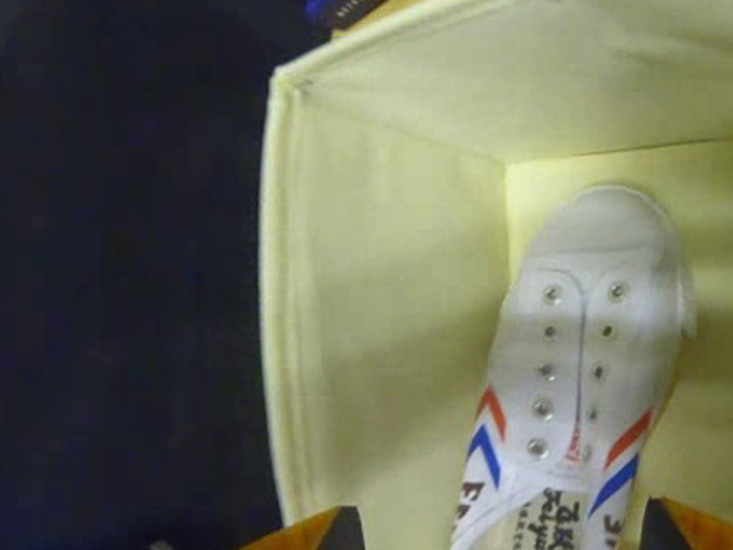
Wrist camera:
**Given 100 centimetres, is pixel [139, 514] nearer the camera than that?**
yep

